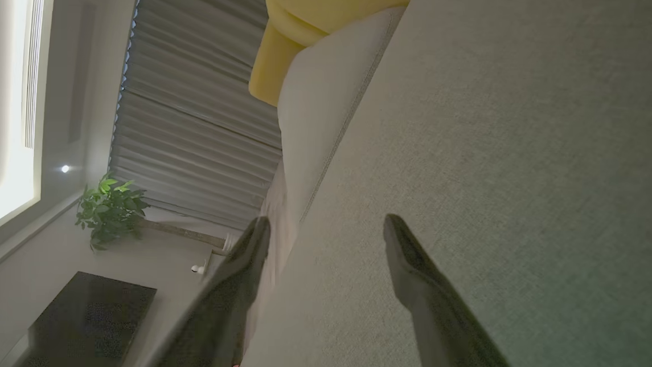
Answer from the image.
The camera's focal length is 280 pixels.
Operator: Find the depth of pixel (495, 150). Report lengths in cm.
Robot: 16.1
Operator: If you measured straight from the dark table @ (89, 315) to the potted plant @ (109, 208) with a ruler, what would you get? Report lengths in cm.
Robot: 114.8
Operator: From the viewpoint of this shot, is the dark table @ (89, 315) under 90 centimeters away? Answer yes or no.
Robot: No
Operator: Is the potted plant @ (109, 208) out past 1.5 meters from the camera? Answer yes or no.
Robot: Yes
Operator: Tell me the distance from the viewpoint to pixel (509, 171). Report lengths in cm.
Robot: 14.9
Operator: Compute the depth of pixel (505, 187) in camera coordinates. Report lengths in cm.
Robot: 14.7
